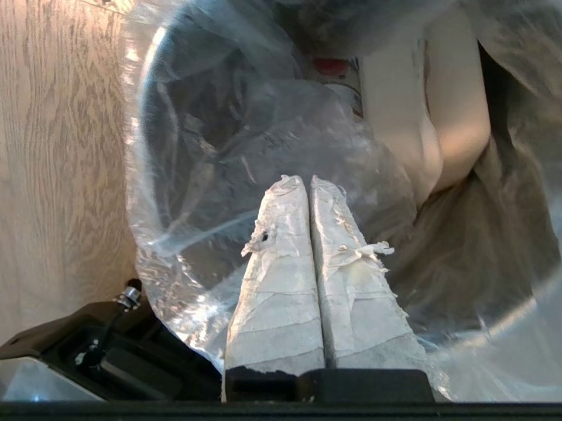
How far into the scene is point x=5, y=157, counting from the camera in inches?
Answer:
26.5 inches.
How far into the scene is point x=108, y=315, counting from the camera in inches?
Answer:
19.0 inches.
How far into the scene is point x=74, y=90, counting from the camera in inches?
Answer:
22.2 inches.
How far into the scene is point x=163, y=264, counting from the camera in inches?
Answer:
6.7 inches.
How far into the scene is point x=1, y=111, counting from the camera in inches?
Answer:
24.9 inches.
How far into the scene is point x=45, y=173, counting from the camera in inches?
Answer:
25.7 inches.
is the camera less than 10 inches away from point x=96, y=142
Reply YES or NO.
Answer:
NO.
